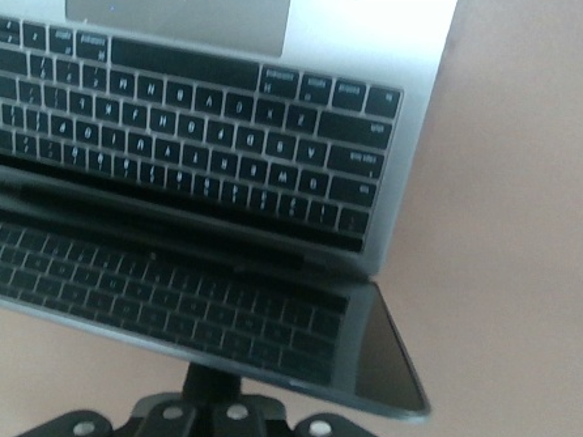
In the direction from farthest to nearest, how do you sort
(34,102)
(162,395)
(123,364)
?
(123,364) → (34,102) → (162,395)

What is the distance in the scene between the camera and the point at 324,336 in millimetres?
240

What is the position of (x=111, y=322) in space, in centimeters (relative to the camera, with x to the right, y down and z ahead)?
(-7.6, 4.4, 21.2)

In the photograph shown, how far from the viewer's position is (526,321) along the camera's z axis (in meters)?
0.328

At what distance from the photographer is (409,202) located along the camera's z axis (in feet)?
1.011

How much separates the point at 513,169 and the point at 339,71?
0.112 m

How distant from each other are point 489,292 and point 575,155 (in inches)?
3.75

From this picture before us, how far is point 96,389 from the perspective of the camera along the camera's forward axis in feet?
1.364

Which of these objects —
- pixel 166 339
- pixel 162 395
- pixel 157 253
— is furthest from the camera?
pixel 157 253

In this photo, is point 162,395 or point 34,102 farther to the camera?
point 34,102

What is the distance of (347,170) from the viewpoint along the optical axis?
0.979ft

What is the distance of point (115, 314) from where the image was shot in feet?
0.715

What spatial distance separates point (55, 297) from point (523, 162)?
0.830ft

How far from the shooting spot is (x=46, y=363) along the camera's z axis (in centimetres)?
41.5

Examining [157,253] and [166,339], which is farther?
[157,253]

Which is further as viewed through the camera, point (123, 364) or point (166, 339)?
point (123, 364)

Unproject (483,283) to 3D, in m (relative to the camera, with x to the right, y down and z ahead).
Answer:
(0.117, 0.039, 0.322)

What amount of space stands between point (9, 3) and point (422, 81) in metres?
0.252

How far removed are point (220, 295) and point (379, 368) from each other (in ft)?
0.280

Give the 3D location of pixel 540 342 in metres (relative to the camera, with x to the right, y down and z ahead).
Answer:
(0.155, 0.077, 0.332)

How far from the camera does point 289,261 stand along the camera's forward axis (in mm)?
327

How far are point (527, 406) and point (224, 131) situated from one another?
0.882 feet

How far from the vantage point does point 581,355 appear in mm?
331
